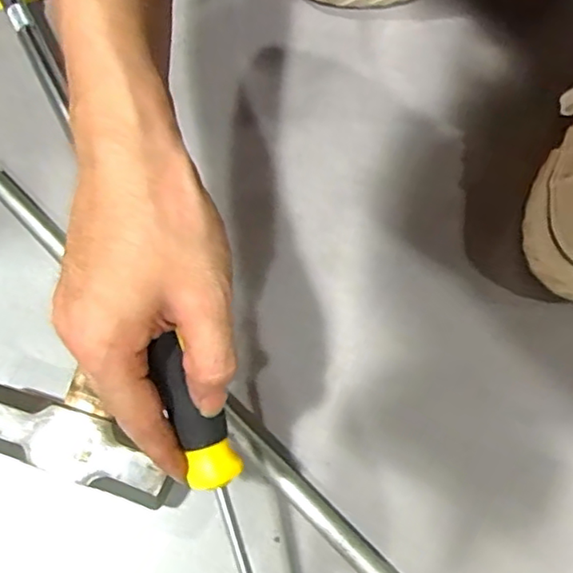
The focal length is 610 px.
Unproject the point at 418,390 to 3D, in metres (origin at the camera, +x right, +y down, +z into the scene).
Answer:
(0.080, 0.064, 0.381)

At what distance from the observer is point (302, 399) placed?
0.373 meters

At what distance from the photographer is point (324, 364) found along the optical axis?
0.383 metres

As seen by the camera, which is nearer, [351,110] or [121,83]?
[121,83]

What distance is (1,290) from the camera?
394mm

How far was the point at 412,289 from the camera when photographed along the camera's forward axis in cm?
40.6

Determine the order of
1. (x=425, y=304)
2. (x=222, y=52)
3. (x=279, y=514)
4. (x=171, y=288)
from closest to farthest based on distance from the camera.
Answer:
(x=171, y=288) → (x=279, y=514) → (x=425, y=304) → (x=222, y=52)

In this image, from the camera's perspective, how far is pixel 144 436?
0.252 m

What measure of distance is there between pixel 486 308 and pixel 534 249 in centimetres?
4.7

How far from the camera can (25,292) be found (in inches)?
15.72

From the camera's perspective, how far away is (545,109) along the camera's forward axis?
1.518ft

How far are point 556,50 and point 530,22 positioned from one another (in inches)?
1.28

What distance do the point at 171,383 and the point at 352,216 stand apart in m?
0.210

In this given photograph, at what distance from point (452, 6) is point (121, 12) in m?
0.341

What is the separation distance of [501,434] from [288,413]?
0.128 metres

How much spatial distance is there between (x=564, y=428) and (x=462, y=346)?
77mm

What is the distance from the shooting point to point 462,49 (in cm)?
48.0

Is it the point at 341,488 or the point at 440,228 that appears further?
the point at 440,228

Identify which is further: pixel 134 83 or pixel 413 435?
pixel 413 435

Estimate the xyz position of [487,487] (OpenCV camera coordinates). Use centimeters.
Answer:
(11.6, 11.6, 36.4)

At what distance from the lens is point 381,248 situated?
16.43 inches

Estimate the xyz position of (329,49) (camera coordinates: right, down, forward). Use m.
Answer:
(0.032, -0.179, 0.463)

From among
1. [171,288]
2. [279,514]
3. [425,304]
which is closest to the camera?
[171,288]
